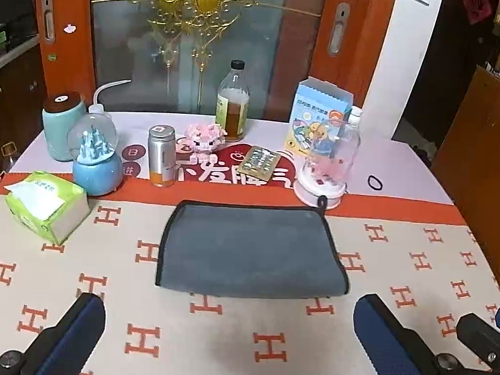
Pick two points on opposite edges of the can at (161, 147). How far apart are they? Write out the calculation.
Actual span: about 11.9 cm
Endpoints: (161, 124), (162, 186)
Span in the image = sqrt((162 - 161)^2 + (186 - 124)^2) = 62 px
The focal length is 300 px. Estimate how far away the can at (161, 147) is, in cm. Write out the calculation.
Depth = focal length * actual span / span in the image = 300 * 11.9 / 62 = 57.6 cm
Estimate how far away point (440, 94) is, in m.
2.29
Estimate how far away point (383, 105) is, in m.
0.79
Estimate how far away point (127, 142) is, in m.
0.67
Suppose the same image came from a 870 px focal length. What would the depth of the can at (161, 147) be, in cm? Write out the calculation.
Depth = focal length * actual span / span in the image = 870 * 11.9 / 62 = 167.0 cm
